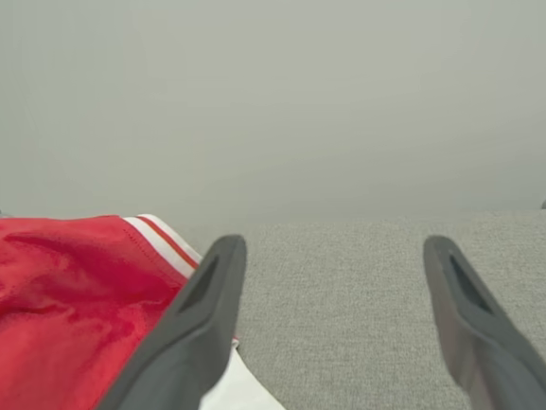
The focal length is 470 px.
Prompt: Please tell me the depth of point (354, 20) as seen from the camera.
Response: Depth: 61.7 centimetres.

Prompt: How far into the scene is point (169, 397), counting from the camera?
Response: Roughly 7.1 centimetres.

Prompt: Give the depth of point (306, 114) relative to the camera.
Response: It's 69.3 centimetres away.

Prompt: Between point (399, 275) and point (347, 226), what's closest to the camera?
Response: The closer one is point (399, 275).

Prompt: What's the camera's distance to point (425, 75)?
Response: Roughly 62.3 centimetres.

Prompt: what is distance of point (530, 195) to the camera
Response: Somewhere near 65.8 centimetres.

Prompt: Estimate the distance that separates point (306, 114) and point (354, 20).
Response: Around 14.8 centimetres, point to point.

